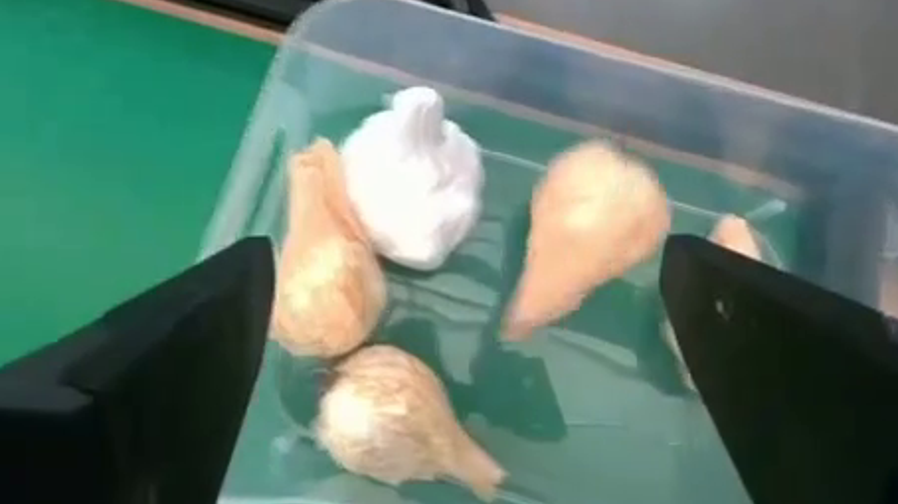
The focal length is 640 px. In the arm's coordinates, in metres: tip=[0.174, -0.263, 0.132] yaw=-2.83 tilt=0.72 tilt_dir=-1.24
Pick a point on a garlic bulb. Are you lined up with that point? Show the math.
Garlic bulb: at (588, 228)
Where the gripper would land, going straight down: (435, 335)
Offset right in the picture ≈ 0.047 m
Offset up in the picture ≈ 0.029 m
Picture right, in the arm's axes = (cos(yaw), sin(yaw)) = (cos(-2.83), sin(-2.83)) = (-0.952, -0.307)
Picture up, in the arm's axes = (-sin(yaw), cos(yaw)) = (0.307, -0.952)
Move = offset right × picture right + offset up × picture up = 0.047 × (-0.952, -0.307) + 0.029 × (0.307, -0.952) = (-0.036, -0.042) m
Goal = tip + move = (0.174, -0.263) + (-0.036, -0.042) = (0.138, -0.305) m
Distance to move = √((-0.036)² + (-0.042)²) = 0.055 m
Lined up (within 0.02 m)? 0.055 ≥ 0.02, so no
